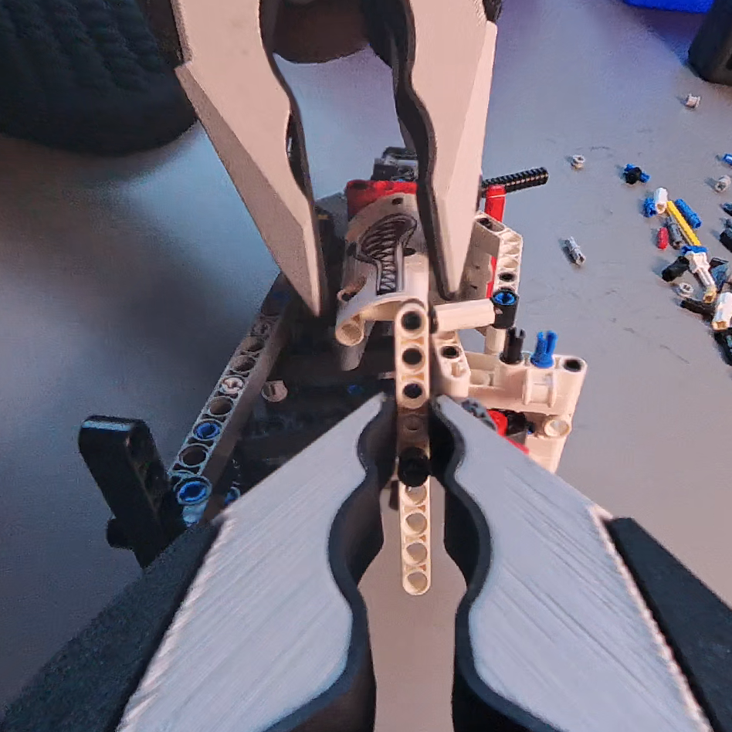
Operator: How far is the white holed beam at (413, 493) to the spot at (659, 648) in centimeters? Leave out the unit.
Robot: 7.5
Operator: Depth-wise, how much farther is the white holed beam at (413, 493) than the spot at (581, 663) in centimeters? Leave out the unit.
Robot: 7.3
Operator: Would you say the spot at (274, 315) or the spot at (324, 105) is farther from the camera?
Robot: spot at (324, 105)
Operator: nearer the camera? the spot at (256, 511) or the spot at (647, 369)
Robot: spot at (256, 511)
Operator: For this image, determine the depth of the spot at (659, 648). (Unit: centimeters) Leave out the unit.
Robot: 6.8
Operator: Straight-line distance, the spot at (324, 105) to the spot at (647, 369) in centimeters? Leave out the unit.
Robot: 23.8
